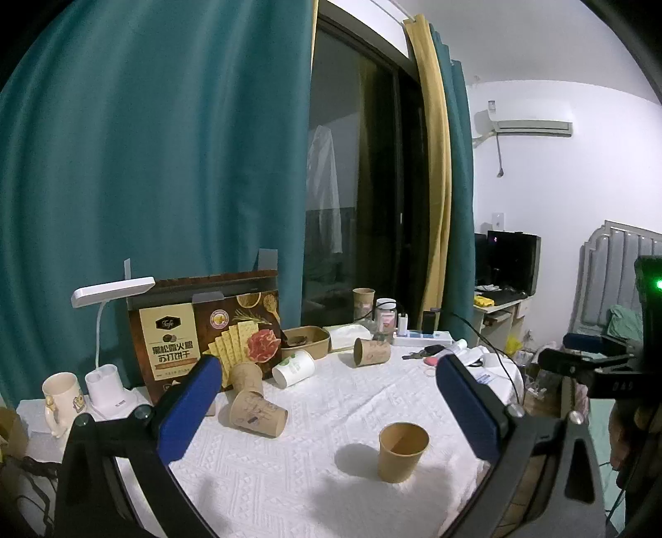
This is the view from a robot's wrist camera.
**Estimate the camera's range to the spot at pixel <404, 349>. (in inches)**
Close to 28.9 in.

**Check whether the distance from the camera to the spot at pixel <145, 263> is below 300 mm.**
nope

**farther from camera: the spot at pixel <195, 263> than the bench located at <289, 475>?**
yep

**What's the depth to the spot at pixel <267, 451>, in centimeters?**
Looks like 35.0 cm.

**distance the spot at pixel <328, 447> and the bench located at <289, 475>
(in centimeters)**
approx 9.0 cm

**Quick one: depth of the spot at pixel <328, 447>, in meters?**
It's 0.367 m away.

